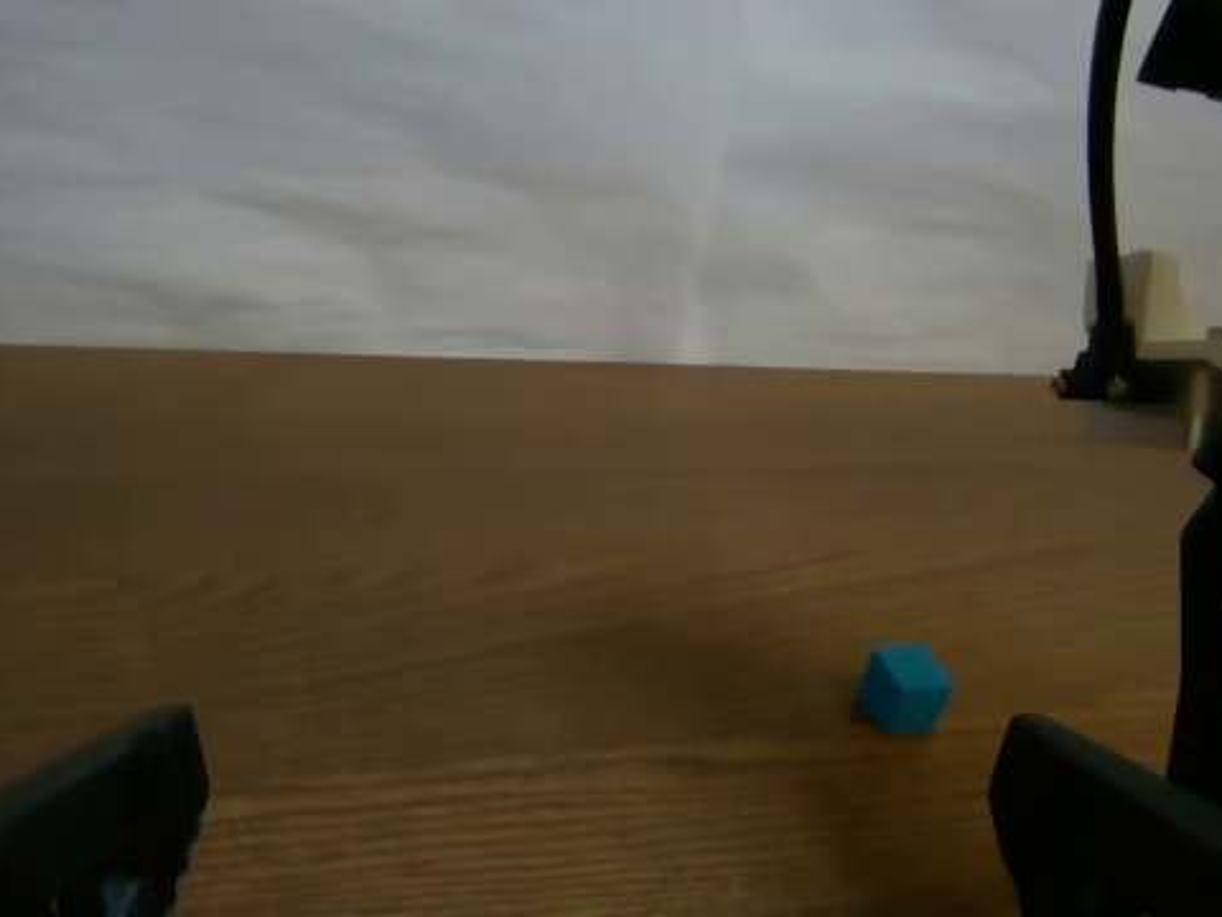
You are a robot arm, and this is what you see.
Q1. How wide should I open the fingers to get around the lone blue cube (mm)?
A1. 39

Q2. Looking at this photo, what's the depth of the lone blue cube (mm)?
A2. 341

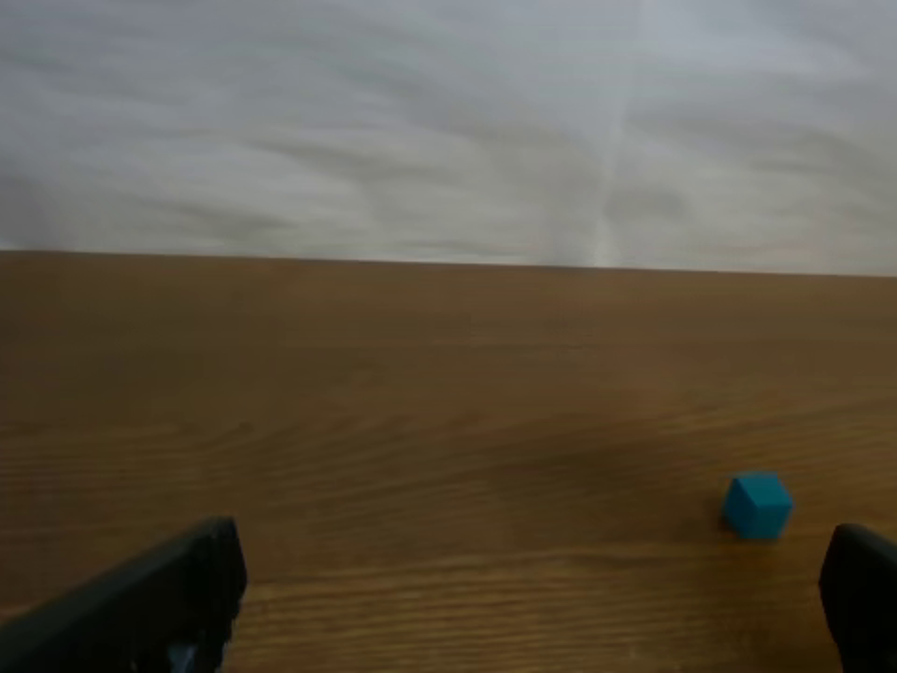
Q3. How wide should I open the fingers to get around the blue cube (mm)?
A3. 39

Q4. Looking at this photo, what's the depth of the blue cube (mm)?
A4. 341

